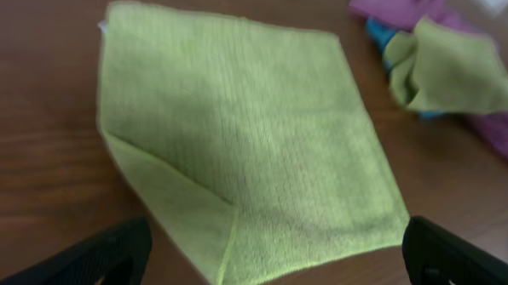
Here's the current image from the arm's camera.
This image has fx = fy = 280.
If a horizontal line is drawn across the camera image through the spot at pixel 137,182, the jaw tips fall below it.
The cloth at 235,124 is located 200 mm from the end effector's fingertips.
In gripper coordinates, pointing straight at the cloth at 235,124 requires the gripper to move down.
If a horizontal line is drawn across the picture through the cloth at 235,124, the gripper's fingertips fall below it.
